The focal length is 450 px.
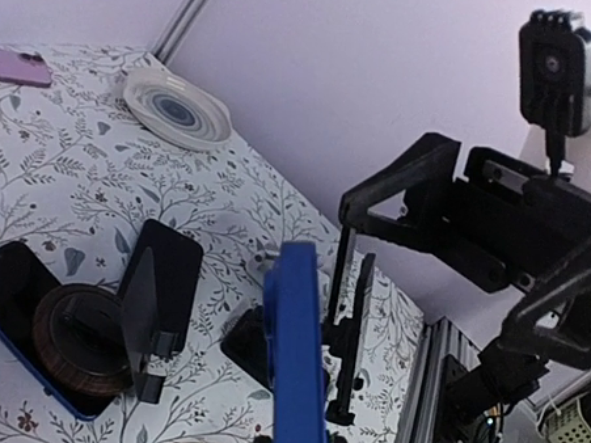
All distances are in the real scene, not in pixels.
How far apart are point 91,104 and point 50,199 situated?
0.672ft

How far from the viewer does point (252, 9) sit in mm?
740

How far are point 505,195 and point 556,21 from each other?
0.10 meters

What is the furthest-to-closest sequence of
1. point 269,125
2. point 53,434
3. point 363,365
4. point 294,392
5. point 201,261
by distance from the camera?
point 269,125, point 363,365, point 201,261, point 53,434, point 294,392

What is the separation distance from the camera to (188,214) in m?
0.51

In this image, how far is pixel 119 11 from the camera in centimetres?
64.1

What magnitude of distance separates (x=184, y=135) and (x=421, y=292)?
0.48 metres

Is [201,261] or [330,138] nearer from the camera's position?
[201,261]

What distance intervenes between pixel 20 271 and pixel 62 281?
0.133 ft

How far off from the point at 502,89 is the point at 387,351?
435 mm

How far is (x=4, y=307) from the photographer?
10.54 inches

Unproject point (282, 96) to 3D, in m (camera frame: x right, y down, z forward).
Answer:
(-0.023, -0.219, 0.761)

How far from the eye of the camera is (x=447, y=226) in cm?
24.1

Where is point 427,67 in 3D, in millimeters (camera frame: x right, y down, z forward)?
(211, -246, 664)

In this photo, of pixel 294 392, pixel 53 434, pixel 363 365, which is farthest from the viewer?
pixel 363 365

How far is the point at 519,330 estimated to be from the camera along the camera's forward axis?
128mm

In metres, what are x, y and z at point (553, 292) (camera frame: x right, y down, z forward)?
(0.086, 0.023, 0.130)

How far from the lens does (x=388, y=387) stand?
0.51m

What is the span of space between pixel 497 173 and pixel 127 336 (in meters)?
0.23

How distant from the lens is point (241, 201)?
606mm

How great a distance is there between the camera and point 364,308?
368 millimetres

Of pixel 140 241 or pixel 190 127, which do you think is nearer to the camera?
pixel 140 241

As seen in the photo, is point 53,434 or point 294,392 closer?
point 294,392
